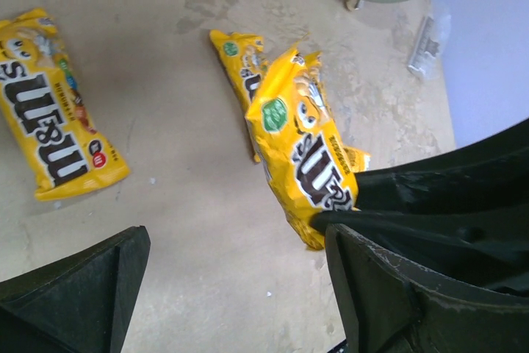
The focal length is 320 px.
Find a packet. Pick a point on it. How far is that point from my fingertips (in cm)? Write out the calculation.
Where the fingertips would meet: at (237, 233), depth ≈ 14.8 cm
Packet: at (76, 163), depth ≈ 21.3 cm
Forward = object depth - fingertip depth = 21.3 - 14.8 = 6.5 cm
Right of the fingertips ≈ -11.2 cm
Down from the fingertips ≈ -3.6 cm
Total distance = √(forward² + right² + down²) = √(6.5² + (-11.2)² + (-3.6)²) = 13.4 cm
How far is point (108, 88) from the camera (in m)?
0.247
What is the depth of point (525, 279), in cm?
13.2
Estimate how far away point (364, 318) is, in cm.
10.2
